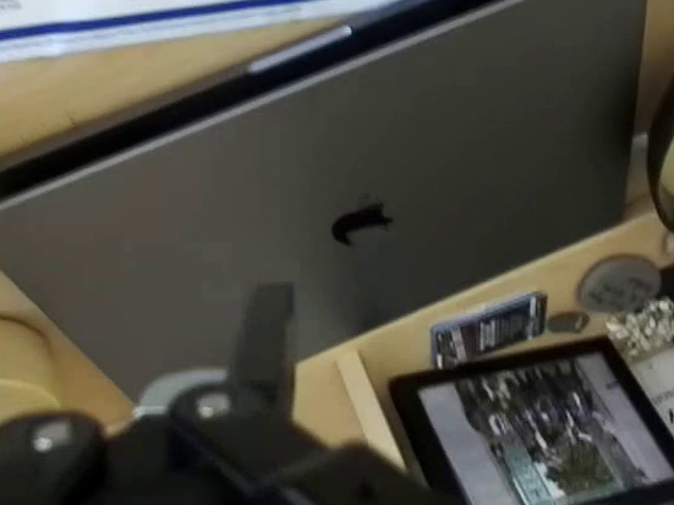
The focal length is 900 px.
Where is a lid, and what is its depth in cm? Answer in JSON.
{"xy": [323, 163], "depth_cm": 49.3}
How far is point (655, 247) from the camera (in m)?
0.669
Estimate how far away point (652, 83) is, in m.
0.561
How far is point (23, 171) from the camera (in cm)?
43.7
